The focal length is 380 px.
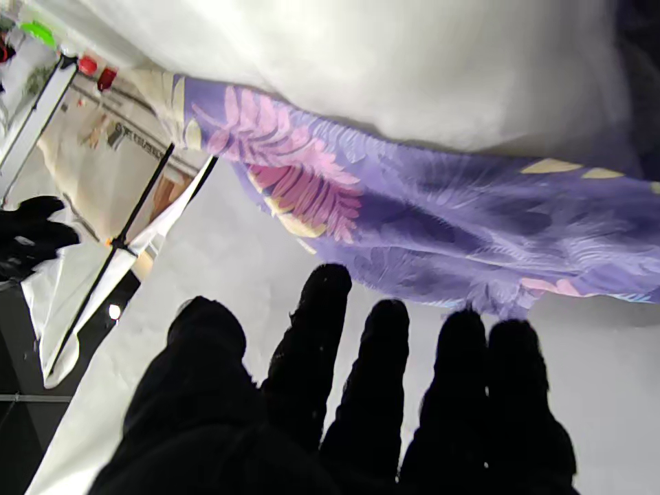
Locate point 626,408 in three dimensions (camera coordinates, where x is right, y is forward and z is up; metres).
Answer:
(0.334, 0.399, -0.181)

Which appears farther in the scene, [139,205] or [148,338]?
[139,205]

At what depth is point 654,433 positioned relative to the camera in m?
0.380

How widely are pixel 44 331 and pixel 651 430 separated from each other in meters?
1.733

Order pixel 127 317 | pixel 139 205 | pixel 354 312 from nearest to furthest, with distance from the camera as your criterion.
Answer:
pixel 354 312 → pixel 127 317 → pixel 139 205

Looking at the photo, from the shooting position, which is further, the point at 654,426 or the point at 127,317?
the point at 127,317

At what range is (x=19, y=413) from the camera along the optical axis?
8.359ft

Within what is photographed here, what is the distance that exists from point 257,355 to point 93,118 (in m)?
1.715

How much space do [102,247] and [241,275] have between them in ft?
2.953

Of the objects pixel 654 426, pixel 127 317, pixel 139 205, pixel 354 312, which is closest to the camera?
pixel 654 426

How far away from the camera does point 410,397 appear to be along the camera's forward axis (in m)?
0.520

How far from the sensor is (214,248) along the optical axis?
814 mm

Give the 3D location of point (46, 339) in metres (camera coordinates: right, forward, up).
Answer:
(-1.026, 1.376, -0.334)

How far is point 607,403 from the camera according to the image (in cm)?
41.0

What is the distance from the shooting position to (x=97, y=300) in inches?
53.86

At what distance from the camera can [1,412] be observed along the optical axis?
2569 millimetres

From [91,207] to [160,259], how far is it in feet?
3.093

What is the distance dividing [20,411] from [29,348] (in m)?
0.422

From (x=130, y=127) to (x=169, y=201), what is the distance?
1.708 feet

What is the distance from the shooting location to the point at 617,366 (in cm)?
41.6

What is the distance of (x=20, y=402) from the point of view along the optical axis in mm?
2569

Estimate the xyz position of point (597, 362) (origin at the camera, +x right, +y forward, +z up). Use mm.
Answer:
(318, 426, -136)

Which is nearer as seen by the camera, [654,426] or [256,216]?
[654,426]
